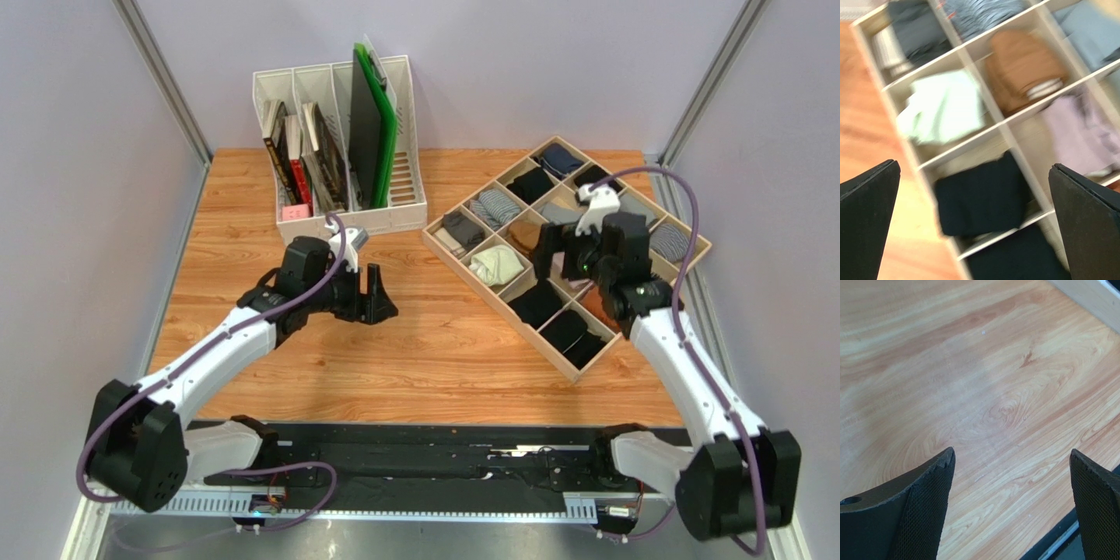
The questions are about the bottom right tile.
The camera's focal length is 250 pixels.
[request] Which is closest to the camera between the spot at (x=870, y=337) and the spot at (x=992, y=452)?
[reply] the spot at (x=870, y=337)
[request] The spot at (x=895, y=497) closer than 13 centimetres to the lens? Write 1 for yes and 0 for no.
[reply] 1
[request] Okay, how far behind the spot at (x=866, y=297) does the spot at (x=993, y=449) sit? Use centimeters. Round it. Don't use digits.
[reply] five centimetres
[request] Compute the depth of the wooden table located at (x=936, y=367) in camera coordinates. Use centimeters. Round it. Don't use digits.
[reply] twenty-five centimetres
